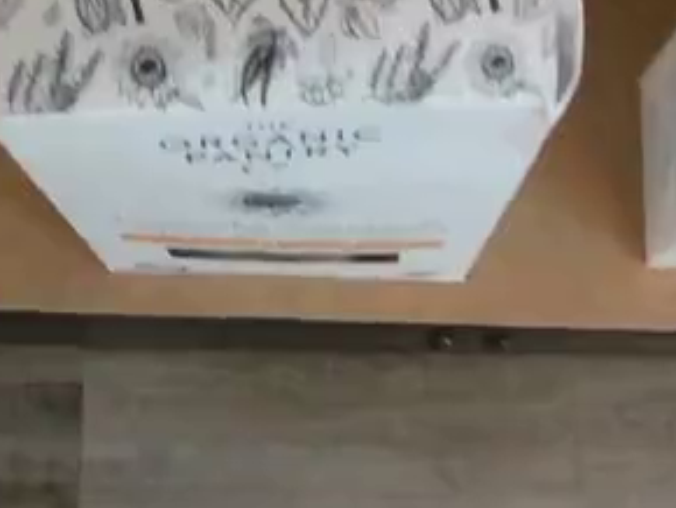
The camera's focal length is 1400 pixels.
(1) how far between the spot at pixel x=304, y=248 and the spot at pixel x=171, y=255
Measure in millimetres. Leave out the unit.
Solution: 46
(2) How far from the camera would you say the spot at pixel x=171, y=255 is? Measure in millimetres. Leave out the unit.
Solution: 431
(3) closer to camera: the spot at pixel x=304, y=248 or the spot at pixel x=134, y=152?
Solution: spot at pixel x=134, y=152
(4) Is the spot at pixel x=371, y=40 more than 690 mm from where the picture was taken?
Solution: No
